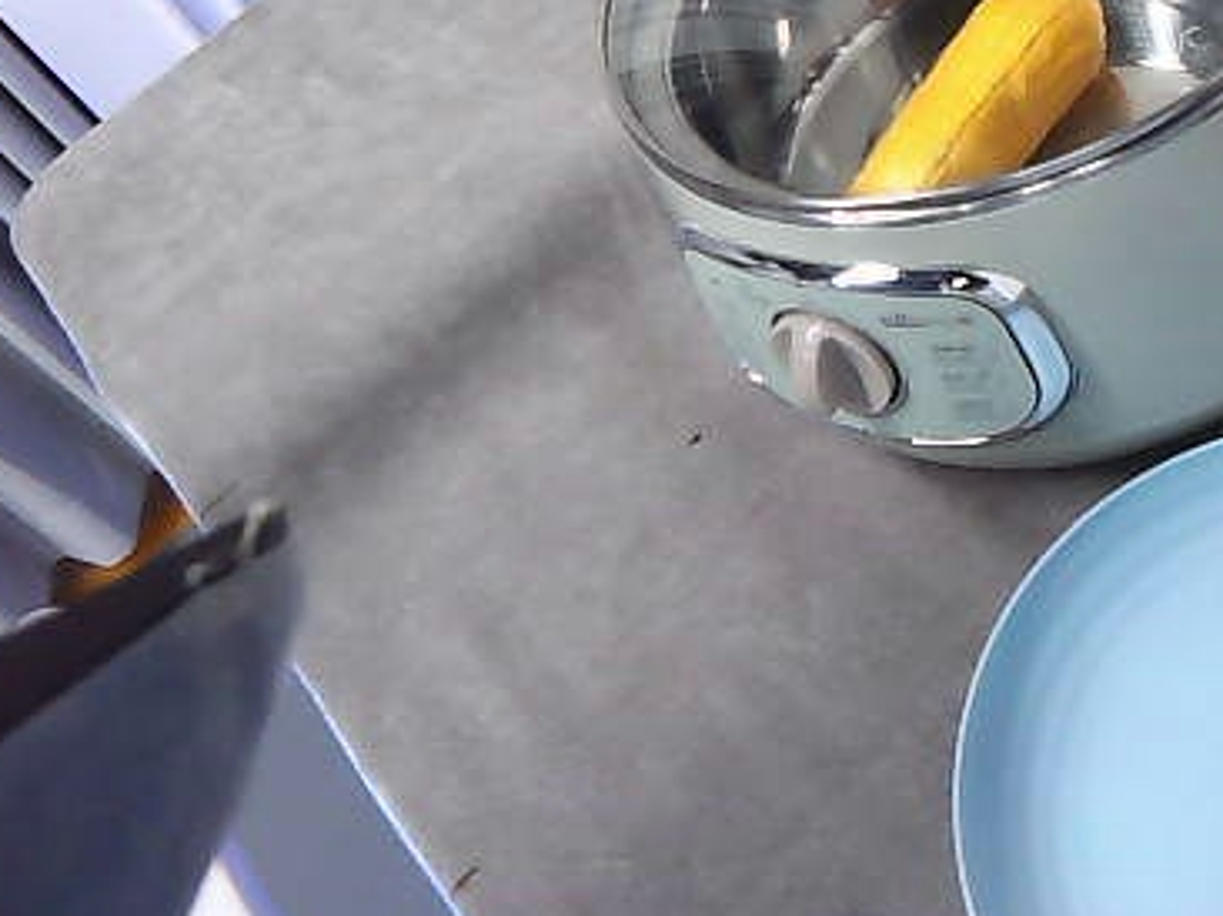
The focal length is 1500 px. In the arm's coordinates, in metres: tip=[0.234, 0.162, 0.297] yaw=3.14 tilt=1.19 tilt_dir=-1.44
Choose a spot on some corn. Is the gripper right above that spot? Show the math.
Corn: pixel (984, 81)
Where the gripper would land: below the picture
Offset right in the picture ≈ -0.006 m
Offset up in the picture ≈ 0.301 m
Picture right, in the arm's axes = (cos(yaw), sin(yaw)) = (cos(3.14), sin(3.14)) = (-1.000, 0.002)
Picture up, in the arm's axes = (-sin(yaw), cos(yaw)) = (-0.002, -1.000)
Move = offset right × picture right + offset up × picture up = -0.006 × (-1.000, 0.002) + 0.301 × (-0.002, -1.000) = (0.005, -0.301) m
Target = tip + move = (0.234, 0.162) + (0.005, -0.301) = (0.239, -0.139) m
Distance to move = √(0.005² + (-0.301)²) = 0.301 m
Lined up (within 0.02 m)? 0.301 ≥ 0.02, so no
